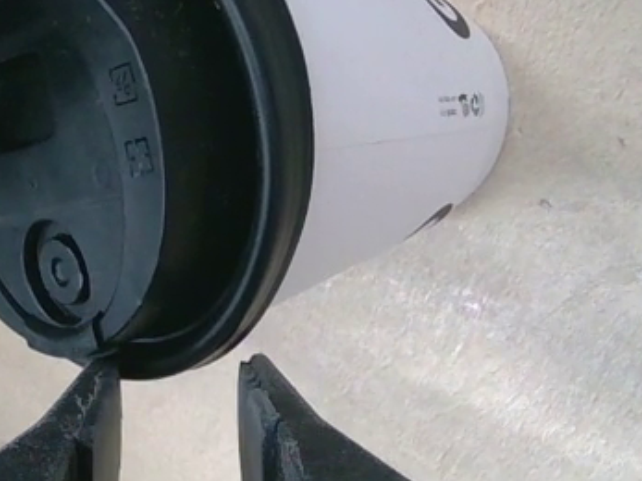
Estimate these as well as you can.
Input: What distance is the spot at pixel (624, 97) from the camera at? Reply in plain English.
Output: Seen from the camera, the spot at pixel (624, 97) lies at a depth of 20cm.
Input: How far from the camera would you say the spot at pixel (592, 333) is? Reply in plain English.
Output: Seen from the camera, the spot at pixel (592, 333) lies at a depth of 21cm.
Input: Work out how far the spot at pixel (187, 171) is from the camera's viewpoint. Reply in plain English.
Output: From the lens, the spot at pixel (187, 171) is about 11cm away.
